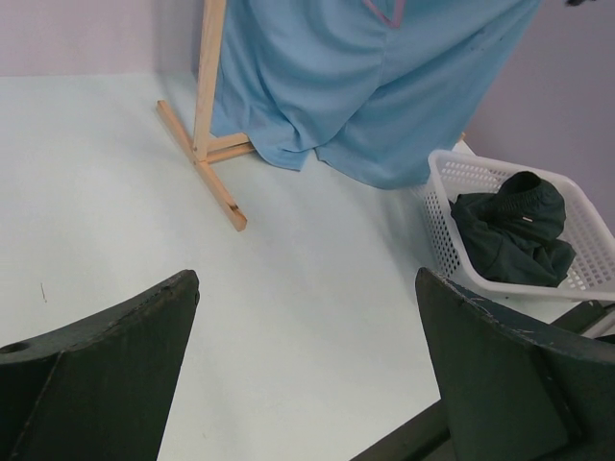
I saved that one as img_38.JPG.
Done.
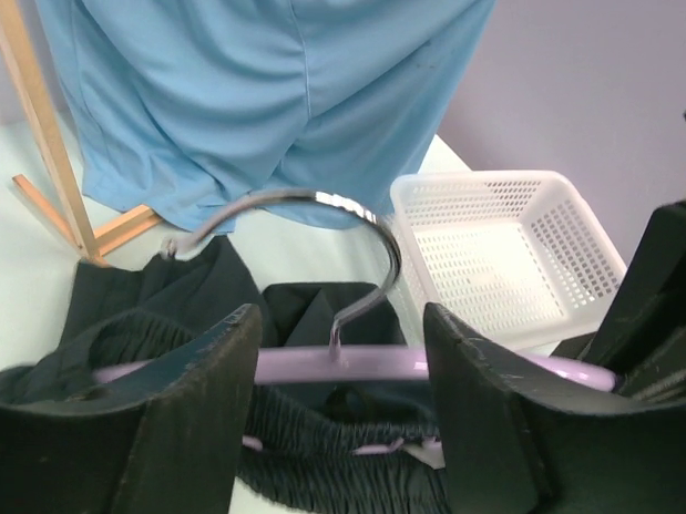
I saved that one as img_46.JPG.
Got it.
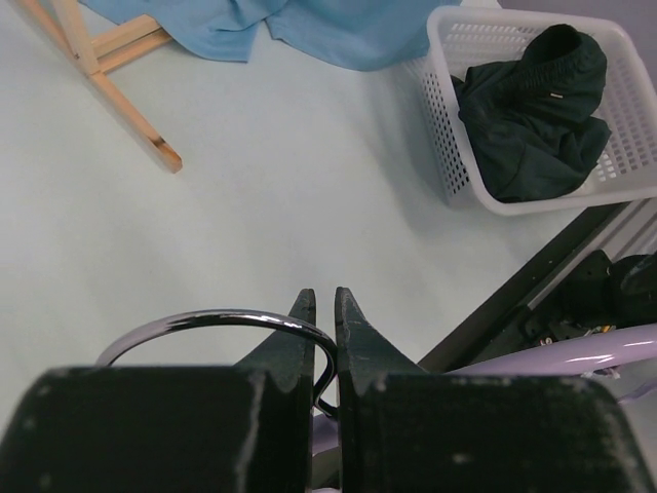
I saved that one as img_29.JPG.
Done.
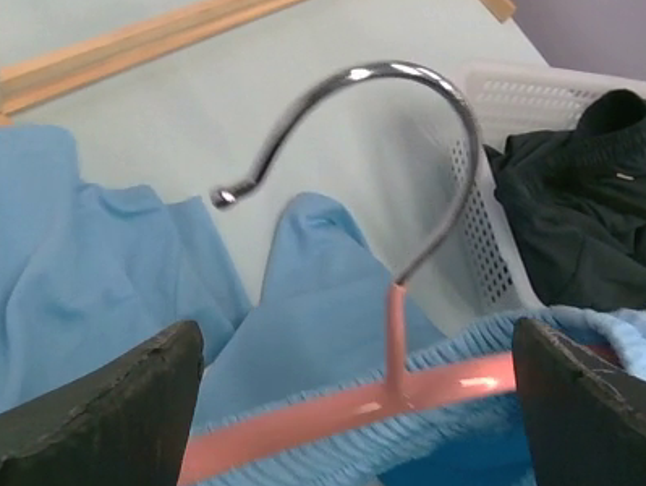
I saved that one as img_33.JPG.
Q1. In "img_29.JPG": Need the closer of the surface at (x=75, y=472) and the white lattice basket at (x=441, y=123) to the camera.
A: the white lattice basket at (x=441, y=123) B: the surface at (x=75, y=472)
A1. B

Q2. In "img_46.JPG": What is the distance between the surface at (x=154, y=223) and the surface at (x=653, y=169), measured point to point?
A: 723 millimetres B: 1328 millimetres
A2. A

